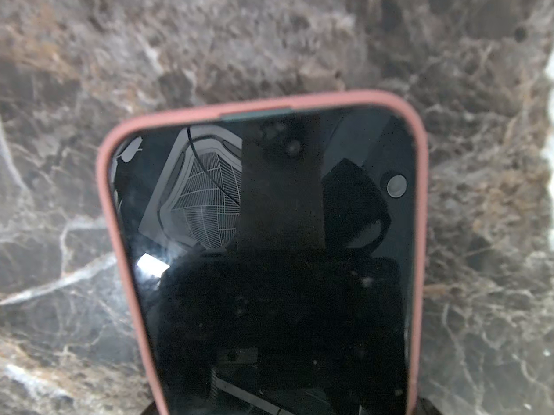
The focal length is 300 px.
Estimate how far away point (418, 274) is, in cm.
8.1
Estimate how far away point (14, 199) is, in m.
0.076
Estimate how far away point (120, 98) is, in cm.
7.0
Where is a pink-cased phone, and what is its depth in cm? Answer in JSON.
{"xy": [360, 98], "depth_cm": 7.0}
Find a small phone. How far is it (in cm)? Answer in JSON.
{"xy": [264, 202], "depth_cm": 7.5}
